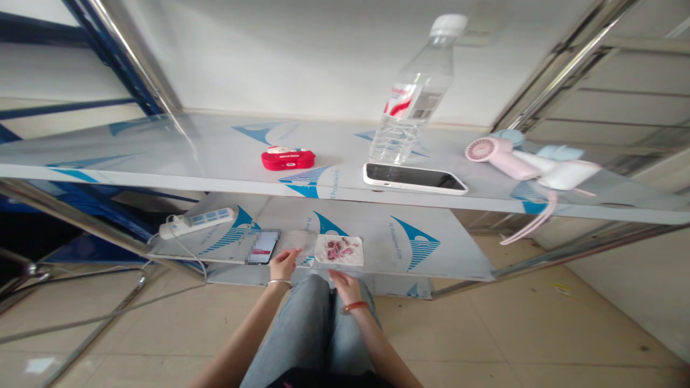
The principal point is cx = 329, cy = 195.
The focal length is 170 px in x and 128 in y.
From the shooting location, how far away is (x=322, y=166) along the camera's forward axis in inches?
11.98

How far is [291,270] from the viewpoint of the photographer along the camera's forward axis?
0.401m

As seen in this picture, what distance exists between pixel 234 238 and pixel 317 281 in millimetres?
360

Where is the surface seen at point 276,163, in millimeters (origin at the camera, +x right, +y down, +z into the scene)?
(-83, -67, 272)

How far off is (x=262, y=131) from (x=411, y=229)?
0.711m

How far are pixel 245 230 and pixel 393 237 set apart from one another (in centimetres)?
58.3

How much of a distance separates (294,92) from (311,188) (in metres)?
0.575

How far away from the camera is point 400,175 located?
0.340m

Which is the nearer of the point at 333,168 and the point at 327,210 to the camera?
the point at 333,168

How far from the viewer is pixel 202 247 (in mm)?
601

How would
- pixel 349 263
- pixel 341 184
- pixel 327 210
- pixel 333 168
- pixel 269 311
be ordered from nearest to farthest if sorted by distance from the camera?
pixel 341 184
pixel 333 168
pixel 269 311
pixel 349 263
pixel 327 210

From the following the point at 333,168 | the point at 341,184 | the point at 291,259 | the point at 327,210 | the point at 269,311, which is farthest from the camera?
the point at 327,210

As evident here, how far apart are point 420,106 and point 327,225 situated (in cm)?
60.3

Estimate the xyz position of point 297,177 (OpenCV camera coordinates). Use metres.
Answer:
(-0.049, -0.037, 0.268)

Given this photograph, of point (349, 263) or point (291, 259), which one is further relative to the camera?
point (349, 263)

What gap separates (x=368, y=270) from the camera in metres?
0.570

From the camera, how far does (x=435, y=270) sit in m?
0.560

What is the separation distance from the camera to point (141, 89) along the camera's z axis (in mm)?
548

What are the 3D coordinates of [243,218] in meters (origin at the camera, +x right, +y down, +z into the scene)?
(-0.360, 0.129, 0.723)

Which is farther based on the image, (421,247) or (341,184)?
(421,247)

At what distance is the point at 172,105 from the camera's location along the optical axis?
1.943 feet

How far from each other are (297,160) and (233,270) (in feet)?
2.950

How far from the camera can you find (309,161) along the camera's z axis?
0.964 ft
